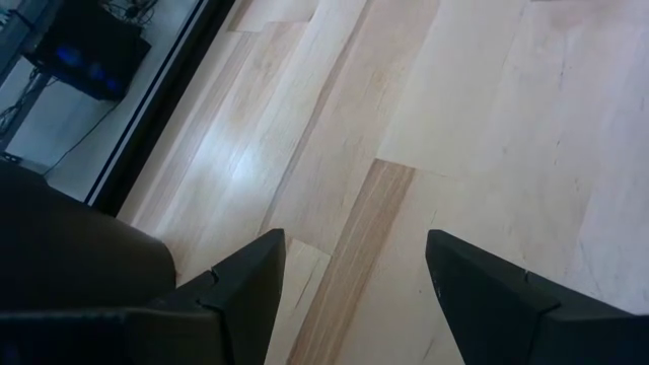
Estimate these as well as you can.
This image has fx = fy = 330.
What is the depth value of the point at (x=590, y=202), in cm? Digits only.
11.8

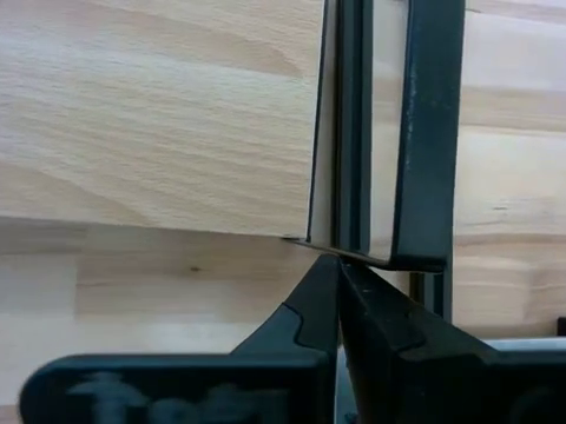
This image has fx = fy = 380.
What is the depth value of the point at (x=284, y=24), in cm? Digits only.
20.6

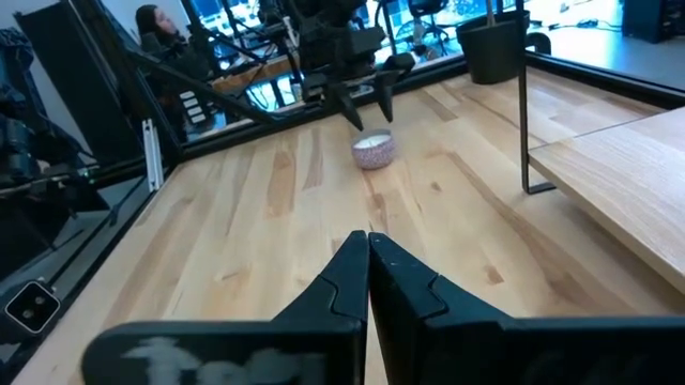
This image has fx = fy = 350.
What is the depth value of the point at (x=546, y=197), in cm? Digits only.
32.9

